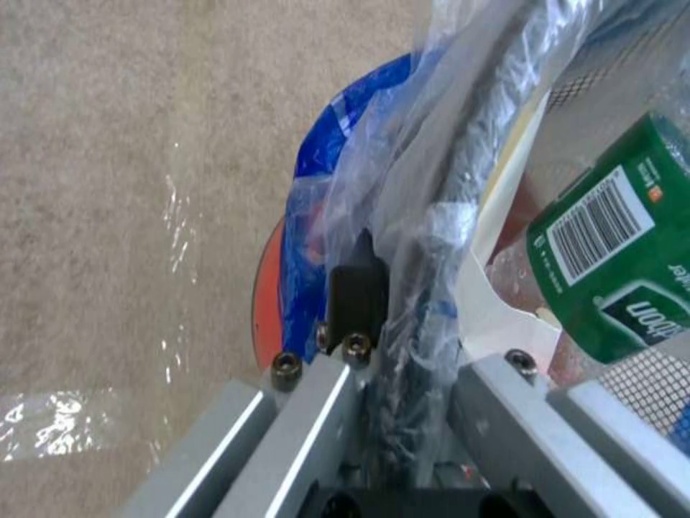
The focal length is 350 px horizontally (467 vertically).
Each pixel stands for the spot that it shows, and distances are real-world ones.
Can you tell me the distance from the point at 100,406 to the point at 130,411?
1.03 inches

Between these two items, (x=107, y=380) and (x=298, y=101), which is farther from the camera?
(x=298, y=101)

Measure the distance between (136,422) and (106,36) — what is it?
0.36m

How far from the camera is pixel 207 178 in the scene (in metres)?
0.45

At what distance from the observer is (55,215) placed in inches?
14.58

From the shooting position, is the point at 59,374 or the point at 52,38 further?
the point at 52,38

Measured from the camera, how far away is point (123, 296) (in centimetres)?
37.6

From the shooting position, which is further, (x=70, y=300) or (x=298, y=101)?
(x=298, y=101)

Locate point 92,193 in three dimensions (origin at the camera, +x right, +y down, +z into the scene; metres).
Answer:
(-0.283, -0.053, 0.391)

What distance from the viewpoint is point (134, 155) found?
422 mm

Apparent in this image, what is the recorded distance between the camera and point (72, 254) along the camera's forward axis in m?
0.37

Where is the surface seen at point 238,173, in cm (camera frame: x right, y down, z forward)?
(-14.2, -8.5, 47.1)

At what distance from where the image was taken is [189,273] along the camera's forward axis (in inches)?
16.21

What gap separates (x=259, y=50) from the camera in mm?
541

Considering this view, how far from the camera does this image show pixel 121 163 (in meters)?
0.41

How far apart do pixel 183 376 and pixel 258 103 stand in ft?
0.99

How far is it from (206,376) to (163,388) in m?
0.04

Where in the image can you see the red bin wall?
(266,303)
